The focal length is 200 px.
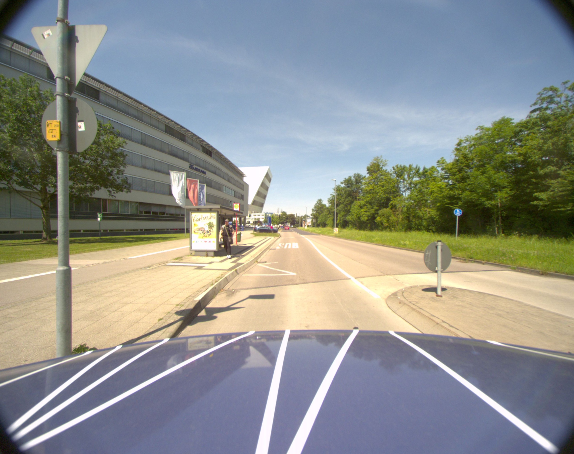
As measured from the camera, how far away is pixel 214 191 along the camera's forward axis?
1730 inches

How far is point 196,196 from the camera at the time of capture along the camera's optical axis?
25334mm

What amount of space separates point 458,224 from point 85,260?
3090 centimetres

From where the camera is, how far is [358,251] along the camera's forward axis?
1414 cm

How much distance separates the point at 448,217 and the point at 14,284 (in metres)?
36.9

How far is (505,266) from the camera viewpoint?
8.25 meters

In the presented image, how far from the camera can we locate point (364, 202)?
151 feet

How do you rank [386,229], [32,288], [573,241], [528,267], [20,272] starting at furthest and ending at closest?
[386,229] > [573,241] > [528,267] > [20,272] > [32,288]

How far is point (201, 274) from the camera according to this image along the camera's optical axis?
6.64 meters

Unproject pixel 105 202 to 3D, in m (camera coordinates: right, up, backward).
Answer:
(-22.75, 3.34, -25.15)

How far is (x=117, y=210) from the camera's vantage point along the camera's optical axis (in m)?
26.5

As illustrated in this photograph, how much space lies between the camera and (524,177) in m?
18.0

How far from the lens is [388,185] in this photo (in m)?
38.9

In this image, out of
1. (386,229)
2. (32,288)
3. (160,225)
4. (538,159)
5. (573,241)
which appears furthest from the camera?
(386,229)

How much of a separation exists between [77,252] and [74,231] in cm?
1767

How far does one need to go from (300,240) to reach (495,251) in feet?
53.0

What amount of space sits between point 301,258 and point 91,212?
27466 millimetres

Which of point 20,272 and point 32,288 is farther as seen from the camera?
point 20,272

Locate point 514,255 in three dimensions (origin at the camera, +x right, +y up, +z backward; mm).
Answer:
(9950, -1148, -8874)

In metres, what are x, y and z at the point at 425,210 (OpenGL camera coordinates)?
(19.40, 2.64, -28.45)

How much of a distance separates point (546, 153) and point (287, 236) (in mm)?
24464

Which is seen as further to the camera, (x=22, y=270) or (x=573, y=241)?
(x=573, y=241)

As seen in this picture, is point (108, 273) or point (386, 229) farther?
point (386, 229)
